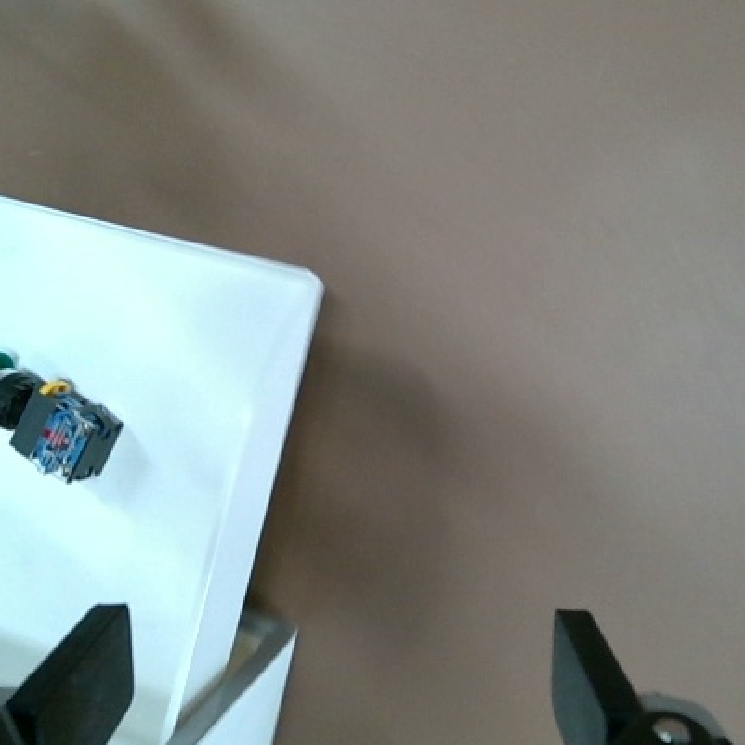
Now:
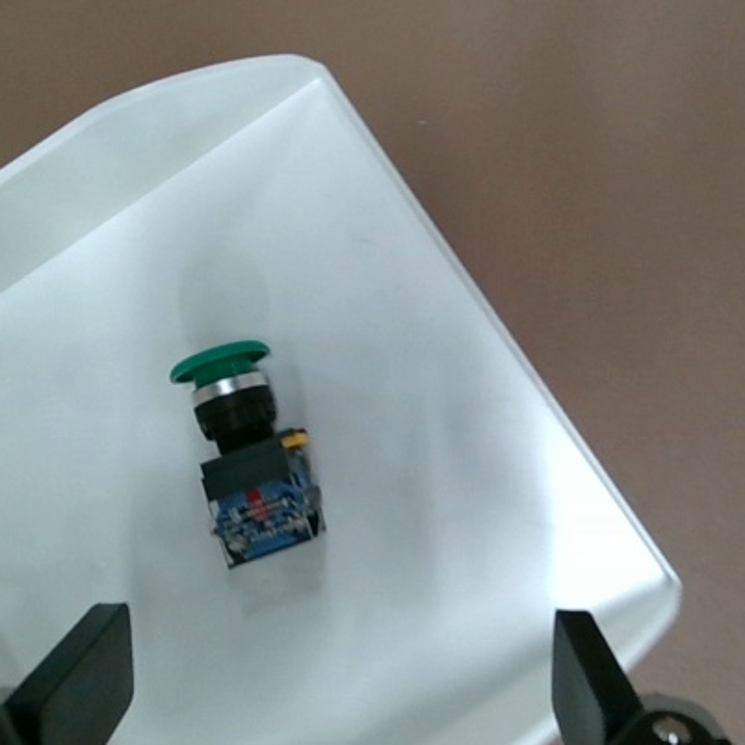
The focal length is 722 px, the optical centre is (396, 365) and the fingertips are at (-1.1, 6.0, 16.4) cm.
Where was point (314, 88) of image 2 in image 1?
out of view
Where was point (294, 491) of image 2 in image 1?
[67, 412]
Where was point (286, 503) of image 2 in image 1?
[67, 421]
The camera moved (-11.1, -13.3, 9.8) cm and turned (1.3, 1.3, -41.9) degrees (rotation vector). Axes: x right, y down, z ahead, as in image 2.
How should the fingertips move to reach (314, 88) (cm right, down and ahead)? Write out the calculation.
Same point in image 1: out of view, so can't triangulate
Depth by eye ≈ 30.2 cm
Right of the camera = (x - centre x) · depth / focal length = (314 - 396) · 30.2 / 722 = -3.4 cm
Down from the camera = (y - centre y) · depth / focal length = (88 - 365) · 30.2 / 722 = -11.6 cm
From the fingertips = (right, down, depth) - fingertips = (-3.4, -11.6, 30.2) - (-1.1, 6.0, 16.4) = (-2.3, -17.6, 13.8) cm
Between the fingers? no
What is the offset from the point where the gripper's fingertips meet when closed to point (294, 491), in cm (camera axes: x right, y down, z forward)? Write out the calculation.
Same point in image 1: (67, 412)
Lens distortion: small
With the camera's turn undone = (67, 412) rotated by (-1.3, -1.3, 41.9) degrees = (97, 188)
Parallax in y = 188 - 491 = -303 px
Pixels from centre = 188 - 365 = -177 px
Depth = (focal length · move down - pixels from centre · move ahead) / parallax = (722 · (-13.3) - (-177) · 9.8) / (-303) = (-9602.6 - (-1734.6)) / (-303) = -7868 / (-303) = 26.0 cm
Right of the camera = (x - centre x) · depth / focal length = (294 - 396) · 26.0 / 722 = -3.7 cm
Down from the camera = (y - centre y) · depth / focal length = (491 - 365) · 26.0 / 722 = 4.5 cm
From the fingertips = (right, down, depth) - fingertips = (-3.7, 4.5, 26.0) - (-1.1, 6.0, 16.4) = (-2.6, -1.5, 9.6) cm
Between the fingers? no
